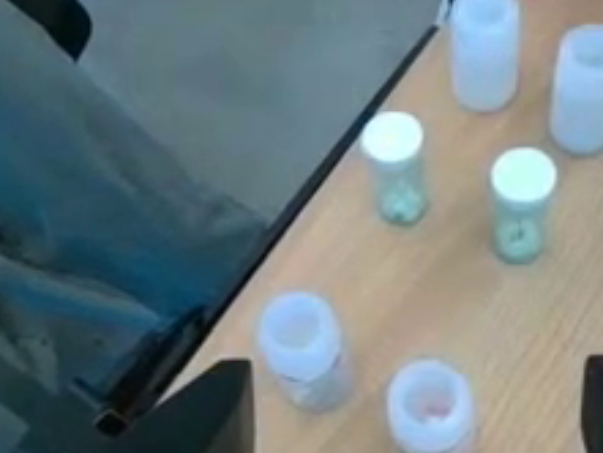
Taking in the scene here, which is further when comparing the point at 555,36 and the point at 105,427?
the point at 555,36

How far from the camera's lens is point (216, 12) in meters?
1.812

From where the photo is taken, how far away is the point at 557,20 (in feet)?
1.576

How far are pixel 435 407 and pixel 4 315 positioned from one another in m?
0.610

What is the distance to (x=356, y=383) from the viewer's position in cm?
39.9

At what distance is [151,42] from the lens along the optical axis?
1.805 metres

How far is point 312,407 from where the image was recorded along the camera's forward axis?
390 millimetres

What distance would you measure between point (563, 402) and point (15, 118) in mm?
607

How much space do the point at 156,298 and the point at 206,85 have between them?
2.749 ft

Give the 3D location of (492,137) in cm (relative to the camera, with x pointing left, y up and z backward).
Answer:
(-10.0, 4.6, -45.0)

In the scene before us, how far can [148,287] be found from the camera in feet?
3.099

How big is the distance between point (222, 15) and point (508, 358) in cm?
151.9

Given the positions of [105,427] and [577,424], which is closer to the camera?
[577,424]

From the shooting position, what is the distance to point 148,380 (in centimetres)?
42.7

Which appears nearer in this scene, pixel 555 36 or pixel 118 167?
pixel 555 36

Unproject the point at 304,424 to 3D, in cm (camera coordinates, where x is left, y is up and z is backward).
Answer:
(-0.2, -9.0, -39.4)

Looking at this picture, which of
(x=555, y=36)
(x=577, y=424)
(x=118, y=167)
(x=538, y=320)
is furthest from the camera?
(x=118, y=167)

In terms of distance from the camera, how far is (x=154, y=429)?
8.3 cm

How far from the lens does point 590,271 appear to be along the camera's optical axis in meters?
0.401

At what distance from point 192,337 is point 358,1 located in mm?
1416

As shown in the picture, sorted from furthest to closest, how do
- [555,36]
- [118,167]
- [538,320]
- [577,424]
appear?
[118,167] > [555,36] > [538,320] > [577,424]

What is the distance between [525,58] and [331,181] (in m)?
0.127

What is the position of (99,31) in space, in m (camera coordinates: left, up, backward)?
(0.415, 0.405, -1.854)
